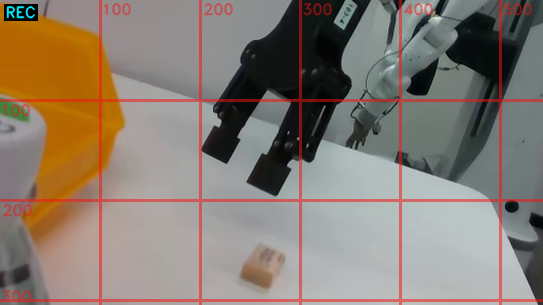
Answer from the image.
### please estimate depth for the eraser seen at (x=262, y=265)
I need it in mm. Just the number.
428

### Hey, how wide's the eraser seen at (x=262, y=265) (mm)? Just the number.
23

